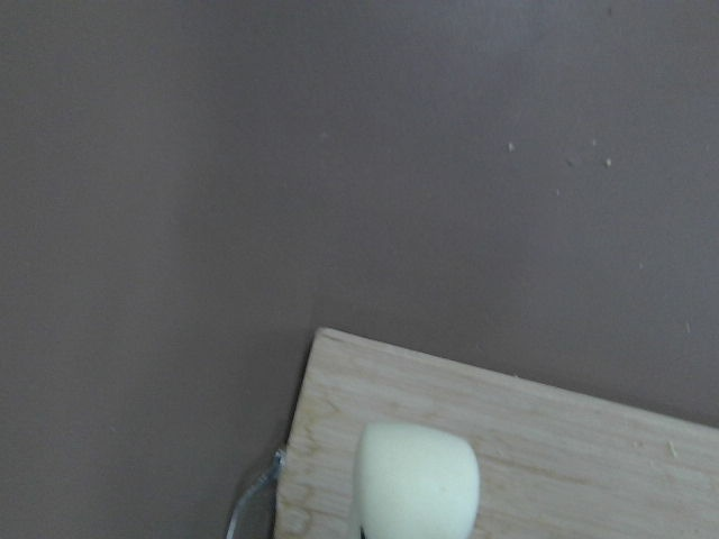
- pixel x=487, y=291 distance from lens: 26.8 cm.
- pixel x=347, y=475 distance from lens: 25.0 cm.
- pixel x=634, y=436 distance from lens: 25.4 cm.
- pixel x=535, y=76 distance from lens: 26.4 cm.
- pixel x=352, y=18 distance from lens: 26.0 cm.
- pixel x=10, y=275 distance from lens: 26.3 cm.
